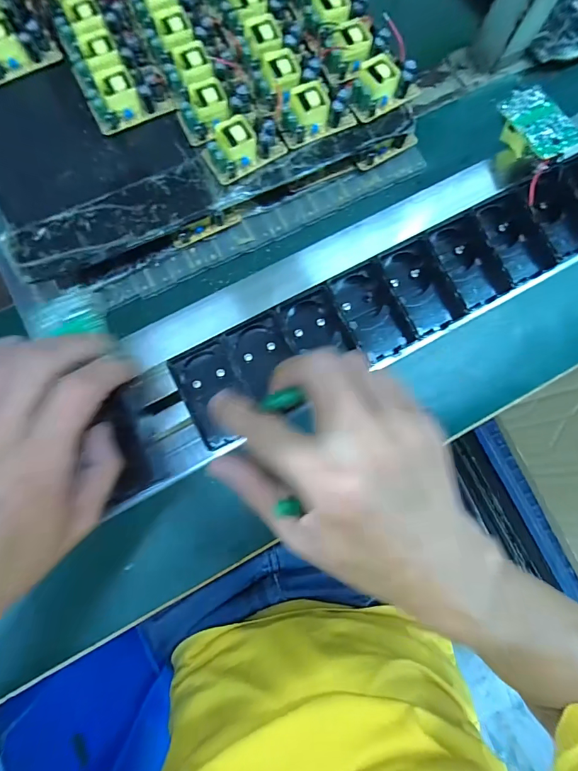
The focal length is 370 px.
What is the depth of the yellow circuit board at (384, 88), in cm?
32.1
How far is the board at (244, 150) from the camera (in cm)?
30.7
